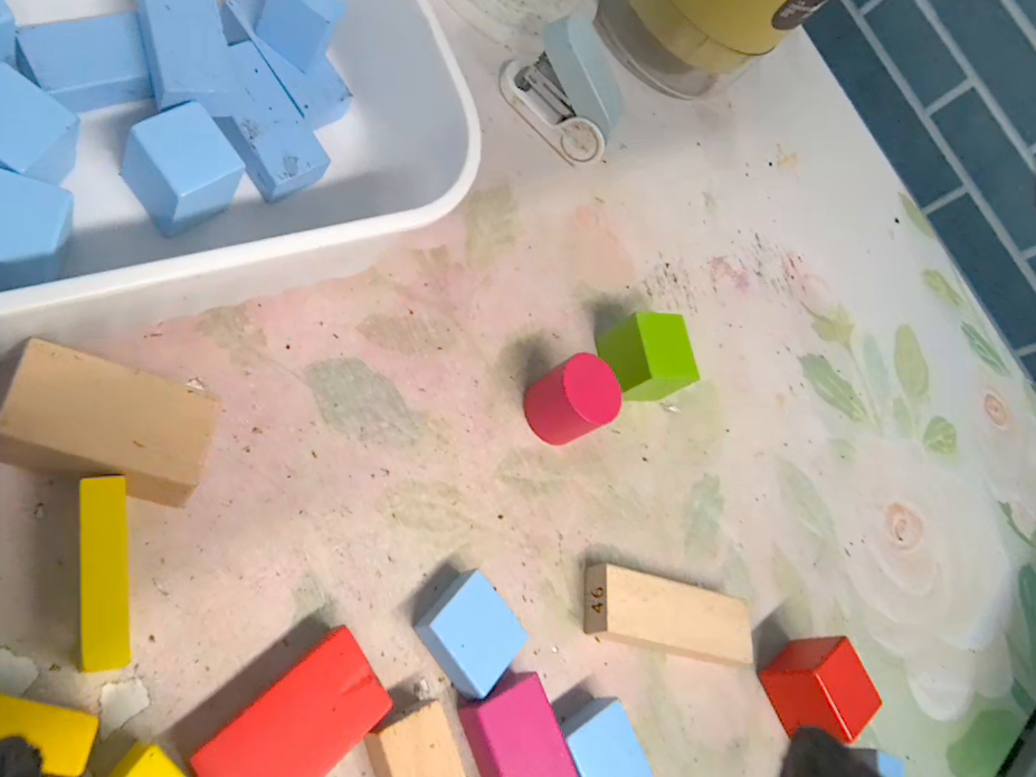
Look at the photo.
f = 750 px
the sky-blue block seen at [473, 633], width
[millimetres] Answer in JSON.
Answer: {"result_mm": 32}
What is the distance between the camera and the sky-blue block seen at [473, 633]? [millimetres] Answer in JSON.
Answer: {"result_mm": 266}
